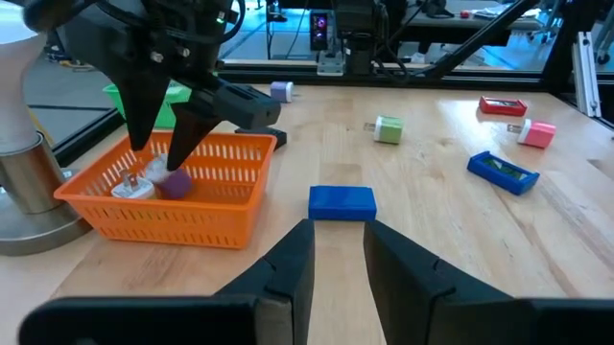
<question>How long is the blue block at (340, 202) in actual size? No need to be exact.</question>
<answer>approximately 6 centimeters</answer>
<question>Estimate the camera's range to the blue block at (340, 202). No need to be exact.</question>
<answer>approximately 29 centimeters</answer>
